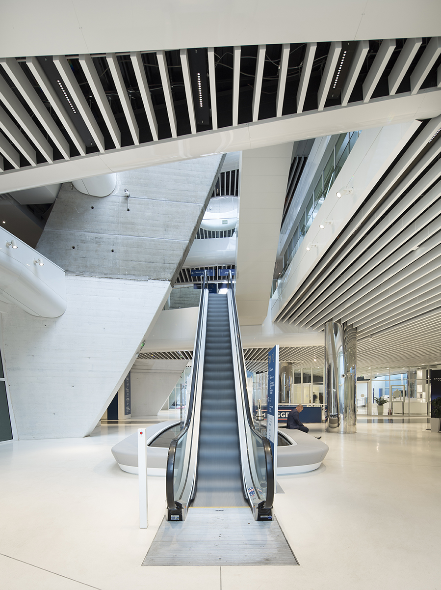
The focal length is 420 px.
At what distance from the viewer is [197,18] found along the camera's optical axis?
3.05 meters

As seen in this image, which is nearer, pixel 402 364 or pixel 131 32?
pixel 131 32

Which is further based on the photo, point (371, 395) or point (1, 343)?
point (371, 395)

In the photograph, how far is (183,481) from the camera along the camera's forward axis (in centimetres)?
516

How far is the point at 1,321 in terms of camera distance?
12133 mm

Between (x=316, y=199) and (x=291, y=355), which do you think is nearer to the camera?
(x=316, y=199)

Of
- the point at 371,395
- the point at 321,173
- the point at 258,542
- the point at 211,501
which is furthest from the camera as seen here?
the point at 371,395

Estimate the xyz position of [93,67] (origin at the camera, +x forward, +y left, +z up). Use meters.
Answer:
(3.67, 1.10, 1.97)

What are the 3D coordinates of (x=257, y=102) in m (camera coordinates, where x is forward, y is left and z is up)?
(4.10, -0.36, 1.86)

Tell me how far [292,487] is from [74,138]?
216 inches

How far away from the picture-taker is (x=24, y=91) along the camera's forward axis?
12.6 ft

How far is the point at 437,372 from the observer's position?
59.3 feet

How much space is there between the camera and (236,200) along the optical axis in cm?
2212

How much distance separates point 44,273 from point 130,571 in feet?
31.0

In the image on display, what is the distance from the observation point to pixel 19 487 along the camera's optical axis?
6281 millimetres

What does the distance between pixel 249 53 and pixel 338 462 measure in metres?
7.45

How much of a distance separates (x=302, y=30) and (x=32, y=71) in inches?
88.9

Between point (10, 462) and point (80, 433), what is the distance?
4.01 m

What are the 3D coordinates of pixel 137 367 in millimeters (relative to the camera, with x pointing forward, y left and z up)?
(24062, 4732, -4092)

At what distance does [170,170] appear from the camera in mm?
14430

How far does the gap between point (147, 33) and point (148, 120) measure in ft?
3.75

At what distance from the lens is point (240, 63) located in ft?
13.8

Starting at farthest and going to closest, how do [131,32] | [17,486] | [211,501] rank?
[17,486] > [211,501] > [131,32]
